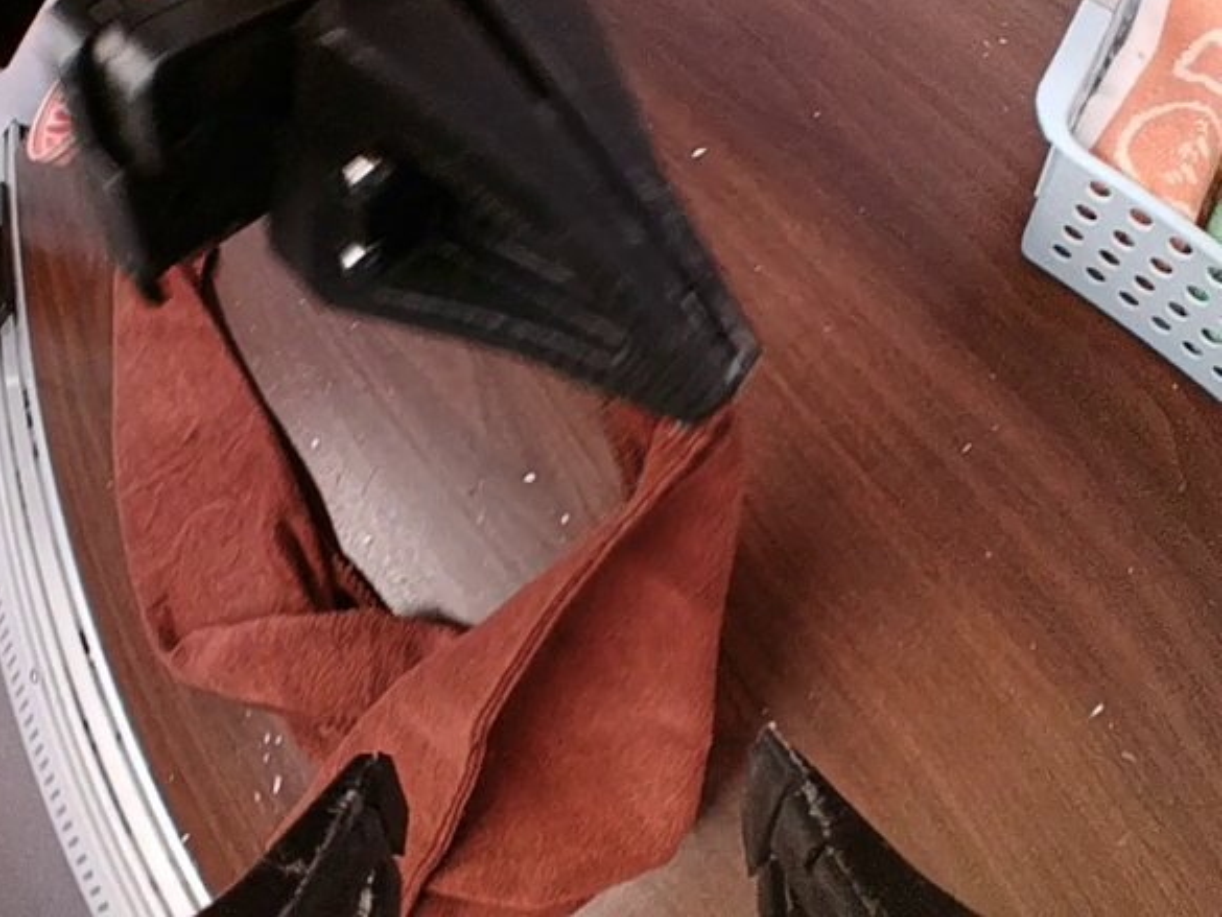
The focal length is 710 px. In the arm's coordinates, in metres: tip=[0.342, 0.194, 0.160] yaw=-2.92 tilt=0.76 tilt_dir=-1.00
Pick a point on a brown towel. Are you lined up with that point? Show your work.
Brown towel: pixel (546, 730)
Spot straight below the gripper: (690, 703)
Gap right in the picture ~ -0.042 m
Gap up in the picture ~ -0.007 m
Picture right, in the arm's axes = (cos(yaw), sin(yaw)) = (cos(-2.92), sin(-2.92)) = (-0.976, -0.220)
Picture up, in the arm's axes = (-sin(yaw), cos(yaw)) = (0.220, -0.976)
Move = gap right * picture right + gap up * picture up = -0.042 * (-0.976, -0.220) + (-0.007) * (0.220, -0.976) = (0.039, 0.016) m
New position = tip + move = (0.342, 0.194) + (0.039, 0.016) = (0.381, 0.210) m
Distance to move = sqrt(0.039**2 + 0.016**2) = 0.042 m
Lined up (within 0.02 m)? 0.042 >= 0.02, so no
